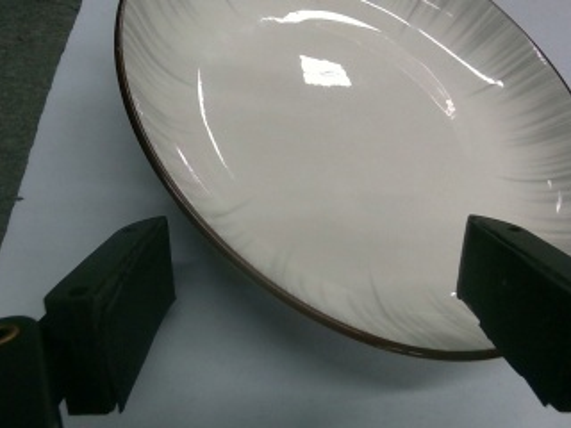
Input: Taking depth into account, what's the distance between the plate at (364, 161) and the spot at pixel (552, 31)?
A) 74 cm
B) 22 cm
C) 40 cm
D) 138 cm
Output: B
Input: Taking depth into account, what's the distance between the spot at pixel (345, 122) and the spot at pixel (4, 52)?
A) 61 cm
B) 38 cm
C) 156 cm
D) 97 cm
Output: D
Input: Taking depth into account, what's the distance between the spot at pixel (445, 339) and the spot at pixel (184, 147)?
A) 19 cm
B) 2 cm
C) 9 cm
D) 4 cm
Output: C
